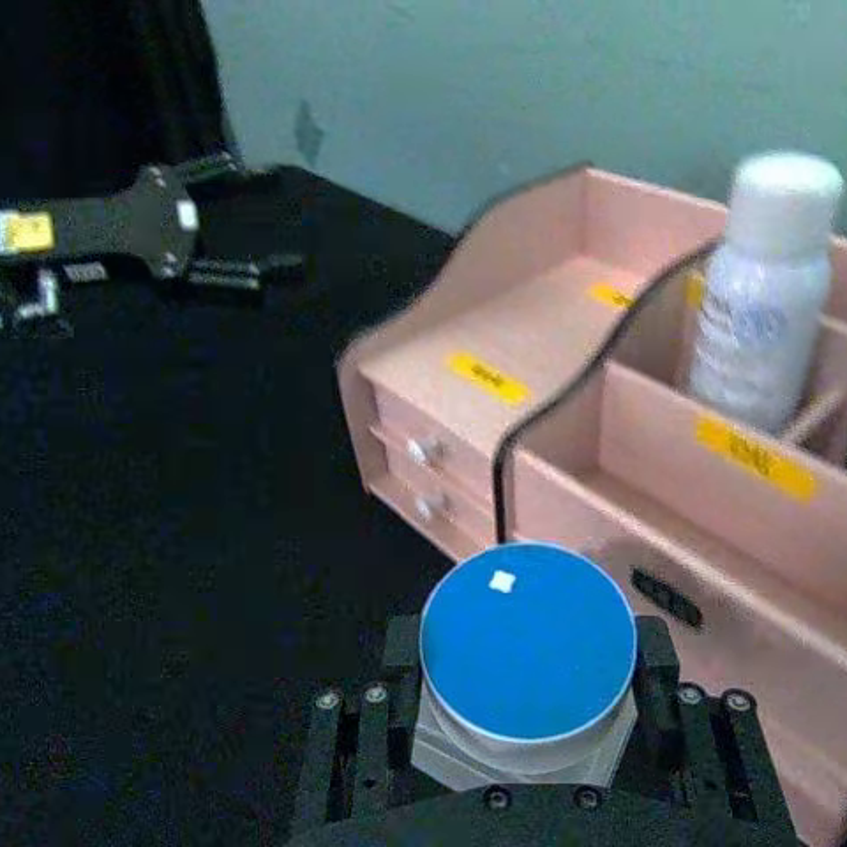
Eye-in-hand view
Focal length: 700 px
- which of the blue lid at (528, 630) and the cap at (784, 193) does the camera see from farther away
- The cap
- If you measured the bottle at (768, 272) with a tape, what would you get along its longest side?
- 9.8 cm
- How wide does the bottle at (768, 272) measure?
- 4.2 cm
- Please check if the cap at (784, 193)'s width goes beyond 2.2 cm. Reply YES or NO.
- YES
